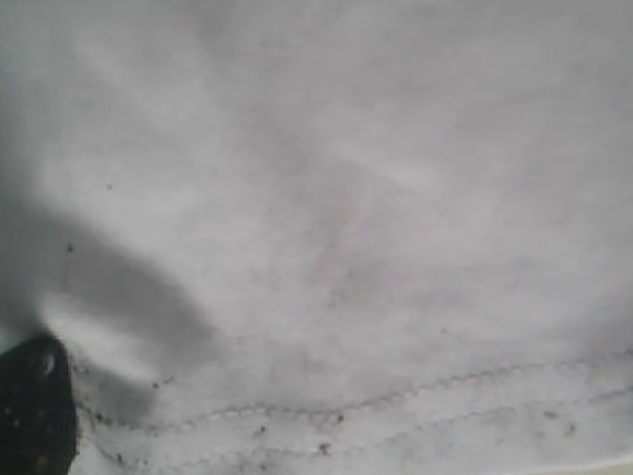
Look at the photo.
Operator: How far does the stitched hem seen at (361,431) lie from the point of view of this shot?
Robot: It's about 13 centimetres away.
Operator: Horizontal and vertical move so the jaws point at the stitched hem seen at (361,431)?
Robot: The offset is 0 centimetres to the left and 1 centimetre down.
